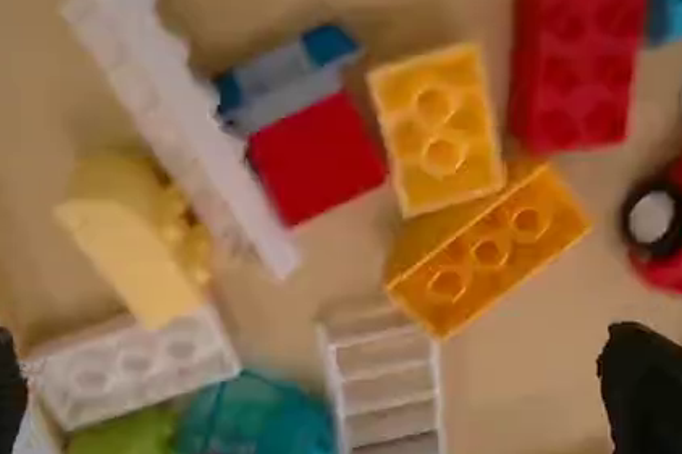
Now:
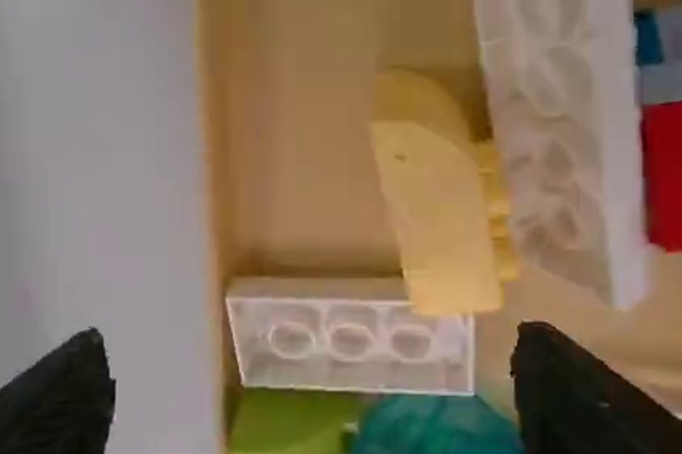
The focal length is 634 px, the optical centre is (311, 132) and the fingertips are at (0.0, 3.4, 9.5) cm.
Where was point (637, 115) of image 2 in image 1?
[241, 143]
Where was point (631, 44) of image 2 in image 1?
[211, 102]
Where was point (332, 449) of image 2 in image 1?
out of view
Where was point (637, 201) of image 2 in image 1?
[267, 198]
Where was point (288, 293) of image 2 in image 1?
[77, 344]
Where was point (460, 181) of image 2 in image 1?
[132, 225]
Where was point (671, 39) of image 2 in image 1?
[250, 84]
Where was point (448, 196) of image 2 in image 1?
[127, 239]
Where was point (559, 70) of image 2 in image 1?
[173, 130]
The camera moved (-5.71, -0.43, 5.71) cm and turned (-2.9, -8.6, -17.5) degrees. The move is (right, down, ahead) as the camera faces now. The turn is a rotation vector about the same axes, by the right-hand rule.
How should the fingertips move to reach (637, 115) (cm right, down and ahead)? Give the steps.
In image 1: (241, 143)
Lens distortion: small
Corrected for the turn = (241, 143) rotated by (2.9, 8.6, 17.5) degrees = (340, 104)
Parallax in x = 340 − 637 = -297 px
Pixels from centre = 340 − 311 = 29 px
Depth = (focal length × move right − pixels from centre × move ahead) ÷ parallax = (634 × (-5.71) − 29 × 5.71) ÷ (-297) = (-3620.14 − 165.59) ÷ (-297) = -3785.73 ÷ (-297) = 12.7 cm
Right of the camera = (x − centre x) × depth ÷ focal length = (637 − 311) × 12.7 ÷ 634 = 6.5 cm
Down from the camera = (y − centre y) × depth ÷ focal length = (115 − 132) × 12.7 ÷ 634 = -0.3 cm
From the fingertips = (right, down, depth) − fingertips = (6.5, -0.3, 12.7) − (0.0, 3.4, 9.5) = (6.5, -3.7, 3.2) cm
Between the fingers? no
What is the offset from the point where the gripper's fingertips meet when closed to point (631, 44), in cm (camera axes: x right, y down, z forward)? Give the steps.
In image 1: (211, 102)
Lens distortion: small
Corrected for the turn = (211, 102) rotated by (2.9, 8.6, 17.5) degrees = (324, 56)
Parallax in x = 324 − 631 = -307 px
Pixels from centre = 324 − 311 = 13 px
Depth = (focal length × move right − pixels from centre × move ahead) ÷ parallax = (634 × (-5.71) − 13 × 5.71) ÷ (-307) = (-3620.14 − 74.23) ÷ (-307) = -3694.37 ÷ (-307) = 12.0 cm
Right of the camera = (x − centre x) × depth ÷ focal length = (631 − 311) × 12.0 ÷ 634 = 6.1 cm
Down from the camera = (y − centre y) × depth ÷ focal length = (44 − 132) × 12.0 ÷ 634 = -1.7 cm
From the fingertips = (right, down, depth) − fingertips = (6.1, -1.7, 12.0) − (0.0, 3.4, 9.5) = (6.1, -5.1, 2.5) cm
Between the fingers? no
